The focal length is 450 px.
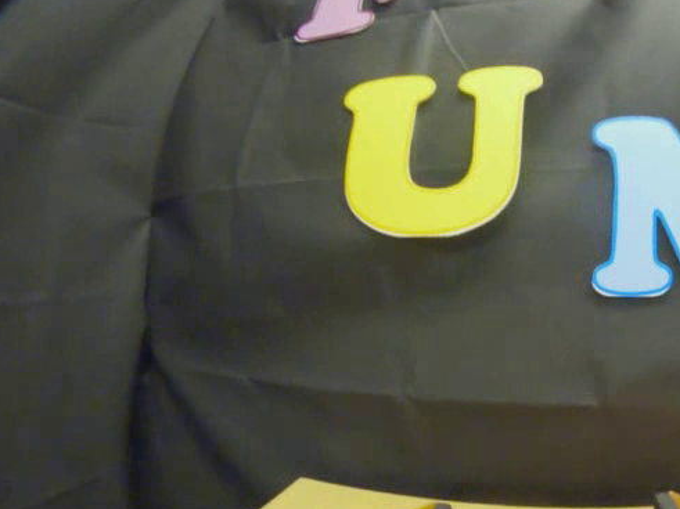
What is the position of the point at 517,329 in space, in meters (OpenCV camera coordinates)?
(0.264, 0.130, 0.619)

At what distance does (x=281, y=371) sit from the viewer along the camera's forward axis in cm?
83.6

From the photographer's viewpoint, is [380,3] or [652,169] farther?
[380,3]

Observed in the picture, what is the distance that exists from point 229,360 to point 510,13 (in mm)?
950

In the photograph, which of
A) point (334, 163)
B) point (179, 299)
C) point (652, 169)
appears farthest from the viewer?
point (179, 299)

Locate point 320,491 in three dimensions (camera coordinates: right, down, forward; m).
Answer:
(-0.076, 0.447, 0.679)

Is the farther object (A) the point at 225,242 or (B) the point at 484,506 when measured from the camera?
(A) the point at 225,242

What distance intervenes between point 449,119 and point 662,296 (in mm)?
492

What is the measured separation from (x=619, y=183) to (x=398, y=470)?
0.666 meters

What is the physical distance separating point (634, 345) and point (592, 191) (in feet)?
0.913

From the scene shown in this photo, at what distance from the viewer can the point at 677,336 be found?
48.5 centimetres

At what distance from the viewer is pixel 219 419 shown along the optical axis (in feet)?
3.029

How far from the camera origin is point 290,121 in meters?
0.901

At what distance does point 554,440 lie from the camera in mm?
566

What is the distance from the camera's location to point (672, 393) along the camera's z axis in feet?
1.570

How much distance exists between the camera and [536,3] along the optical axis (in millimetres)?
680

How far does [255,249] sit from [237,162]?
23.2 centimetres

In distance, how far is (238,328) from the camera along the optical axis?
2.955ft

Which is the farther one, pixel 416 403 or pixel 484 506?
pixel 416 403

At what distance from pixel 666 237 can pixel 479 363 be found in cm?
36.8

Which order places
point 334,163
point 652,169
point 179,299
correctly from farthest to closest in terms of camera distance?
point 179,299, point 334,163, point 652,169

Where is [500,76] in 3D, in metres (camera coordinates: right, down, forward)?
(0.242, -0.357, 0.682)

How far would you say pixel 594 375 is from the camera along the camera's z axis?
0.547 meters
